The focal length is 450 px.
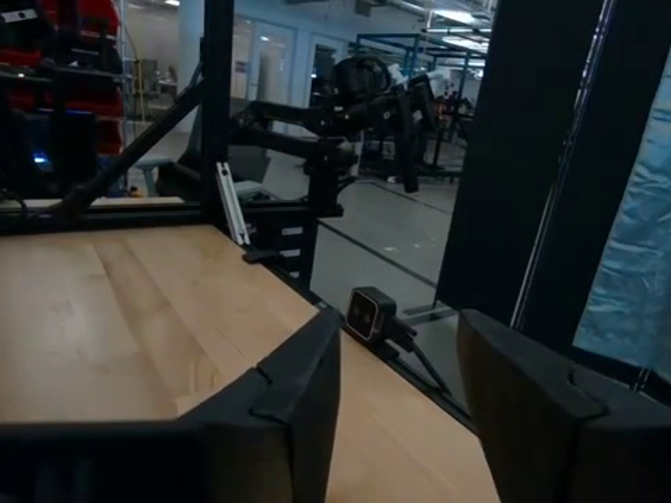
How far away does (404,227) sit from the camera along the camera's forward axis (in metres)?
4.16

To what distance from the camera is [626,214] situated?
1824 millimetres

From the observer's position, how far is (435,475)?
0.33 m

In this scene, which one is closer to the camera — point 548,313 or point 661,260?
point 661,260

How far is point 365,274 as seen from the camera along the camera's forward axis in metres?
3.05

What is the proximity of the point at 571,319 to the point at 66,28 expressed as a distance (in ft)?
13.52

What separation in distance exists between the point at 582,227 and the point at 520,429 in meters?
2.16

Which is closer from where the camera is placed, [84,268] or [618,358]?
[84,268]

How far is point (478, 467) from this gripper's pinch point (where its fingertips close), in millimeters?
290

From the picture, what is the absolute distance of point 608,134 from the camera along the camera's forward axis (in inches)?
71.85

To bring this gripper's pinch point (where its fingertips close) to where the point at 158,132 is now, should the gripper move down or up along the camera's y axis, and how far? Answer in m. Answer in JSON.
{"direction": "up", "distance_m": 0.207}

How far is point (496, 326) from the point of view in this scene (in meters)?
0.09

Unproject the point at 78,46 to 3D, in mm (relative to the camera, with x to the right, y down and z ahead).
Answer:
(-2053, -1644, 3729)

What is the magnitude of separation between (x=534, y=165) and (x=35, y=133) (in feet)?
11.26

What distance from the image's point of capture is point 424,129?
874mm

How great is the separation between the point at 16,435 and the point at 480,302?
250.8 cm

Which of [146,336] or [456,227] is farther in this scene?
[456,227]

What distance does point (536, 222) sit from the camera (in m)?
2.08

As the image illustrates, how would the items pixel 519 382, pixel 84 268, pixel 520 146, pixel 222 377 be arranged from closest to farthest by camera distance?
pixel 519 382 → pixel 222 377 → pixel 84 268 → pixel 520 146

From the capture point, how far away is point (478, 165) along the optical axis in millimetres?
2281

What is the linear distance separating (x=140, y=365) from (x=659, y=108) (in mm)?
2036

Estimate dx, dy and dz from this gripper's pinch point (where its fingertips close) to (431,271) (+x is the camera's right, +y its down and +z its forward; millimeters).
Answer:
(673, 125, 3100)

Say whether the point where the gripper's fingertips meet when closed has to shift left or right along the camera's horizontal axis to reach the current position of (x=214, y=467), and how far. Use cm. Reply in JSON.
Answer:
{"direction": "left", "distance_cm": 2.6}

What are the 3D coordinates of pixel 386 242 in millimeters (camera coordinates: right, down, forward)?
(426, -74, 3721)

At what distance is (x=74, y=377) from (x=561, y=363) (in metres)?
0.41

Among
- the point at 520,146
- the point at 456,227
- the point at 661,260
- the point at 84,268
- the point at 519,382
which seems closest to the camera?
the point at 519,382

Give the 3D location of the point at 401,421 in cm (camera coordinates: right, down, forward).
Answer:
(5.7, 14.4, 37.9)
